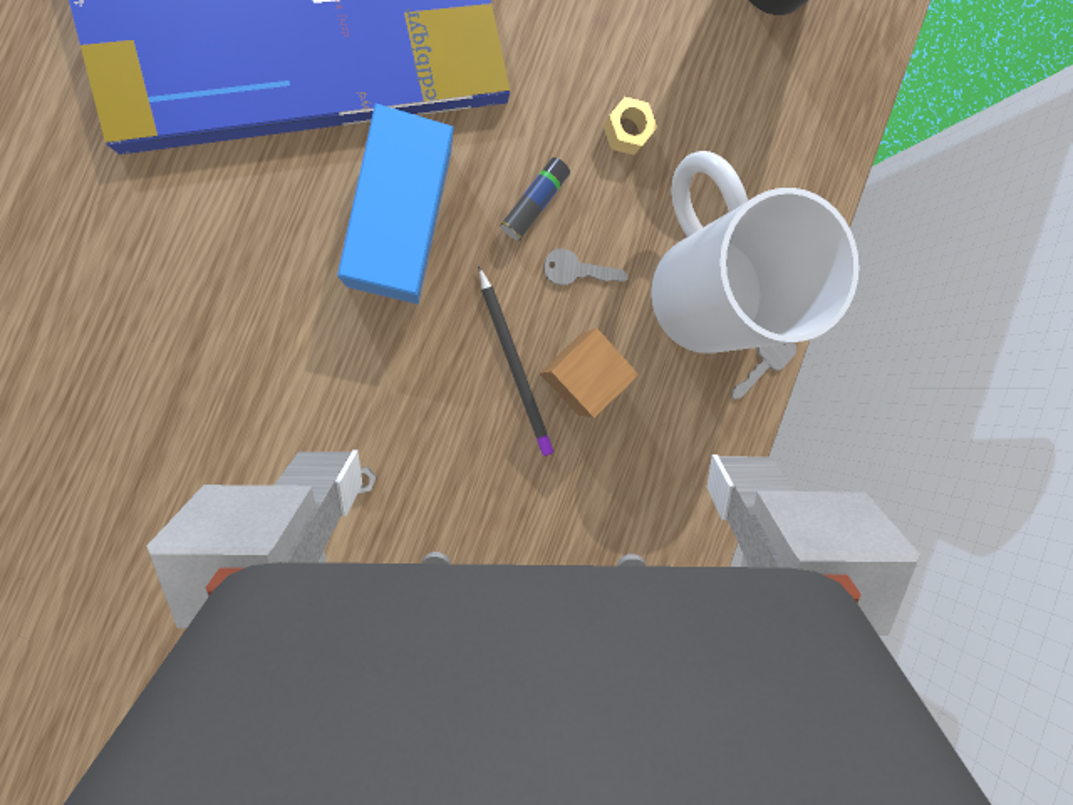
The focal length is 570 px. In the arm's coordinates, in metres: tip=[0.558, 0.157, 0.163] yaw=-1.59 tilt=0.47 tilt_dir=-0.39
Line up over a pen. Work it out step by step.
Pen: at (515, 364)
Spot straight below the gripper: (477, 425)
Offset right in the picture ≈ 0.021 m
Offset up in the picture ≈ 0.035 m
Picture right, in the arm's axes = (cos(yaw), sin(yaw)) = (cos(-1.59), sin(-1.59)) = (-0.019, -1.000)
Picture up, in the arm's axes = (-sin(yaw), cos(yaw)) = (1.000, -0.019)
Move = offset right × picture right + offset up × picture up = 0.021 × (-0.019, -1.000) + 0.035 × (1.000, -0.019) = (0.035, -0.022) m
Goal = tip + move = (0.558, 0.157) + (0.035, -0.022) = (0.593, 0.135) m
Length of the move = √(0.035² + (-0.022)²) = 0.041 m
Already lined up (within 0.02 m)? 0.041 ≥ 0.02, so no
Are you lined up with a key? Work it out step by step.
Key: at (575, 269)
Spot straight below the gripper: (477, 425)
Offset right in the picture ≈ 0.057 m
Offset up in the picture ≈ 0.094 m
Picture right, in the arm's axes = (cos(yaw), sin(yaw)) = (cos(-1.59), sin(-1.59)) = (-0.019, -1.000)
Picture up, in the arm's axes = (-sin(yaw), cos(yaw)) = (1.000, -0.019)
Move = offset right × picture right + offset up × picture up = 0.057 × (-0.019, -1.000) + 0.094 × (1.000, -0.019) = (0.093, -0.059) m
Goal = tip + move = (0.558, 0.157) + (0.093, -0.059) = (0.651, 0.098) m
Length of the move = √(0.093² + (-0.059)²) = 0.110 m
Lined up (within 0.02 m)? 0.110 ≥ 0.02, so no
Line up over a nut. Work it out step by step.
Nut: at (373, 478)
Spot straight below the gripper: (477, 425)
Offset right in the picture ≈ -0.058 m
Offset up in the picture ≈ -0.029 m
Picture right, in the arm's axes = (cos(yaw), sin(yaw)) = (cos(-1.59), sin(-1.59)) = (-0.019, -1.000)
Picture up, in the arm's axes = (-sin(yaw), cos(yaw)) = (1.000, -0.019)
Move = offset right × picture right + offset up × picture up = -0.058 × (-0.019, -1.000) + (-0.029) × (1.000, -0.019) = (-0.028, 0.059) m
Goal = tip + move = (0.558, 0.157) + (-0.028, 0.059) = (0.530, 0.216) m
Length of the move = √((-0.028)² + 0.059²) = 0.065 m
Already lined up (within 0.02 m)? 0.065 ≥ 0.02, so no
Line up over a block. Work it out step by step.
Block: at (589, 373)
Spot straight below the gripper: (477, 425)
Offset right in the picture ≈ 0.057 m
Offset up in the picture ≈ 0.031 m
Picture right, in the arm's axes = (cos(yaw), sin(yaw)) = (cos(-1.59), sin(-1.59)) = (-0.019, -1.000)
Picture up, in the arm's axes = (-sin(yaw), cos(yaw)) = (1.000, -0.019)
Move = offset right × picture right + offset up × picture up = 0.057 × (-0.019, -1.000) + 0.031 × (1.000, -0.019) = (0.030, -0.058) m
Goal = tip + move = (0.558, 0.157) + (0.030, -0.058) = (0.588, 0.099) m
Length of the move = √(0.030² + (-0.058)²) = 0.065 m
Already lined up (within 0.02 m)? 0.065 ≥ 0.02, so no
